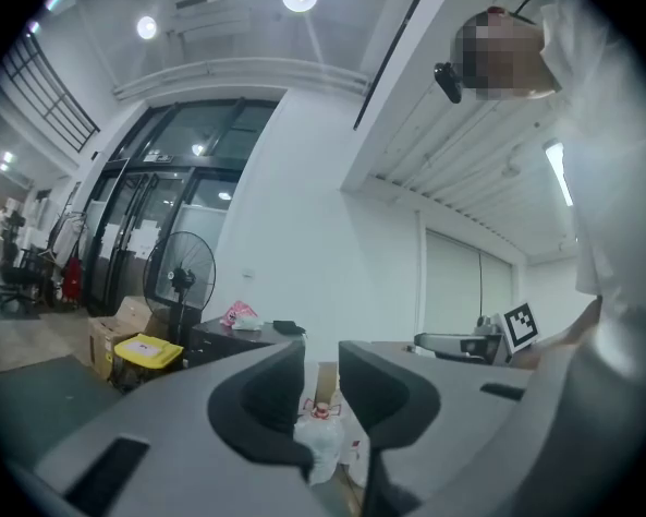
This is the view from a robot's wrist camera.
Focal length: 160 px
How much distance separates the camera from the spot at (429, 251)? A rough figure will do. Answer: ~229 cm.
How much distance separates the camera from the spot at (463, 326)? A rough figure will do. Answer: ~223 cm.
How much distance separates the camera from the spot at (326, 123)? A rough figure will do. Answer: ~212 cm.
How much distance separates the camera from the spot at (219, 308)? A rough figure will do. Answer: ~139 cm.
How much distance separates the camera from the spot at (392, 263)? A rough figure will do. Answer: ~186 cm.
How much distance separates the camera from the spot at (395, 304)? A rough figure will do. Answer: ~177 cm.
